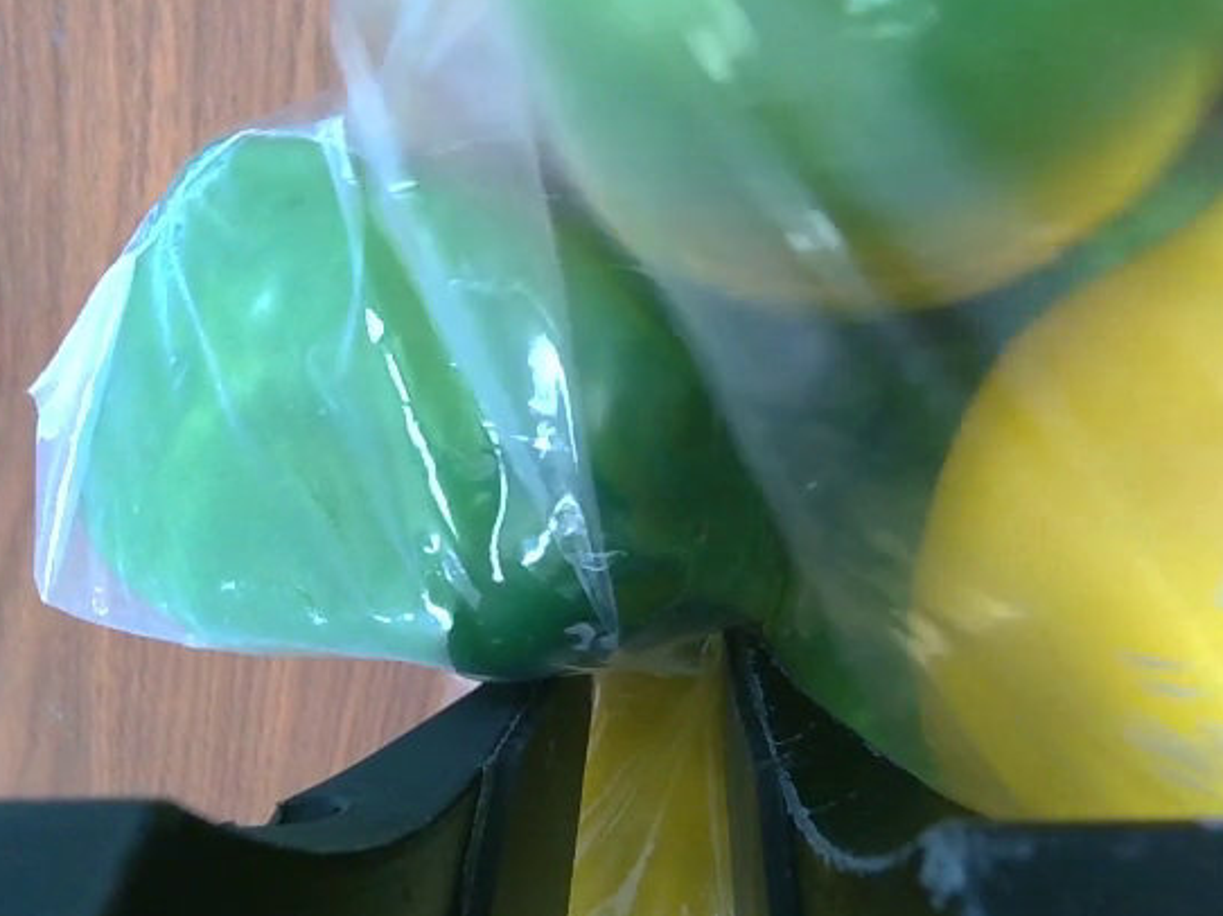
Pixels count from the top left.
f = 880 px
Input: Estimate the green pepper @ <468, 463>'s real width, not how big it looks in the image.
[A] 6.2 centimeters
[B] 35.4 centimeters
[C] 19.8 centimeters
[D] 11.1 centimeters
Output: [A] 6.2 centimeters
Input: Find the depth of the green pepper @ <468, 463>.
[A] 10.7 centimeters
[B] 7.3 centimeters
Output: [A] 10.7 centimeters
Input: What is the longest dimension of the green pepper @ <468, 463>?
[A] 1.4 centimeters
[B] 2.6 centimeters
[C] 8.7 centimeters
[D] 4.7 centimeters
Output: [C] 8.7 centimeters
